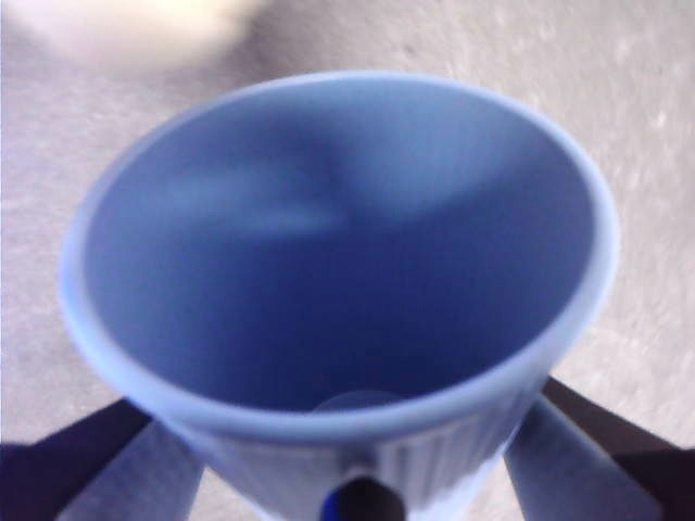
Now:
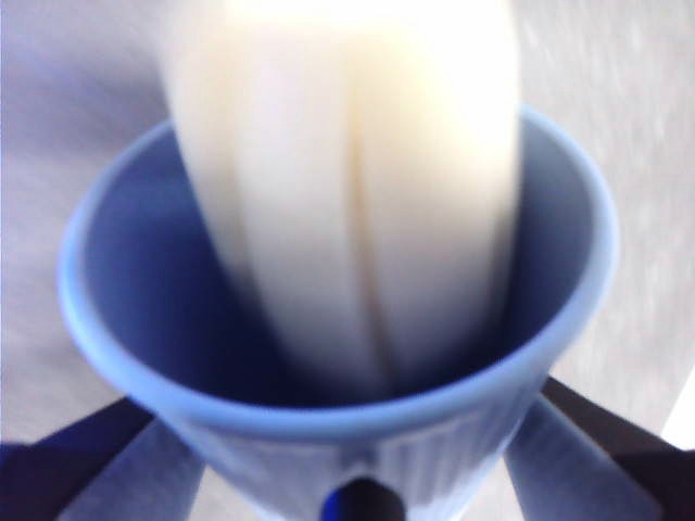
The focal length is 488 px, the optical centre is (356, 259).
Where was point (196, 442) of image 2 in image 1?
on the gripper
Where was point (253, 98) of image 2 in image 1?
out of view
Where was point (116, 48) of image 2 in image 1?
out of view
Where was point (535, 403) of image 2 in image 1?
on the gripper
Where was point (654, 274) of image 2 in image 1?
[659, 127]
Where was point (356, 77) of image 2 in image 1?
out of view
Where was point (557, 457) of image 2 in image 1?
on the gripper
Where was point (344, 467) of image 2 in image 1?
moved
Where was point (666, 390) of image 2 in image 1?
out of view
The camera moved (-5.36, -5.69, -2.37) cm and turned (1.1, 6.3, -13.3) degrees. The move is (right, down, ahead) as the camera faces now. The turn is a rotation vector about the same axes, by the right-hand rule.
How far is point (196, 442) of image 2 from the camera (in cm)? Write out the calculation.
Match in image 1: it moves with the camera, so can't triangulate
Estimated depth ≈ 7.2 cm
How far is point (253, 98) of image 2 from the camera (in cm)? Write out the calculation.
Match in image 1: out of view, so can't triangulate
Estimated depth ≈ 11.1 cm
